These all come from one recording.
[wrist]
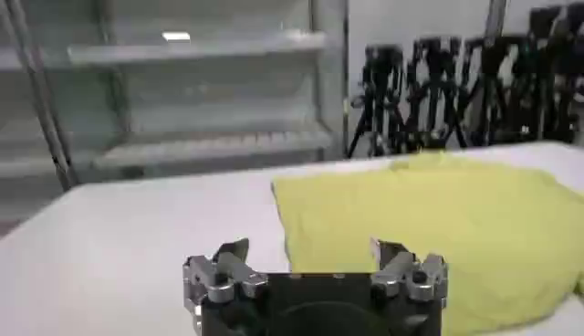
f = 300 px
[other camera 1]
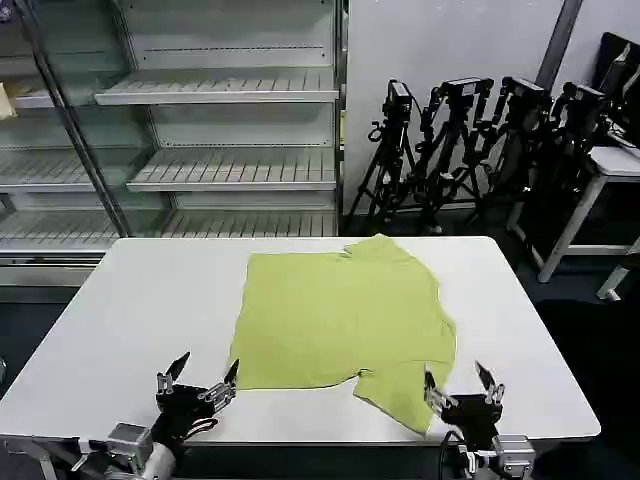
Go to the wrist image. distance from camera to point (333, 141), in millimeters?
1151 mm
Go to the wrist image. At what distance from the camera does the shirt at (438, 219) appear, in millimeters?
464 mm
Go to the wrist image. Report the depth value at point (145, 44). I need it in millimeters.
1341 mm
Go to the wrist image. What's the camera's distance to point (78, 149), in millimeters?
1043 mm
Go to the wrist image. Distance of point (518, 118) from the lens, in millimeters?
1333 mm
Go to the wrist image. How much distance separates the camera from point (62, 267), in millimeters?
402 mm
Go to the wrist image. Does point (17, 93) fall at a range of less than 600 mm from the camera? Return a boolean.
false
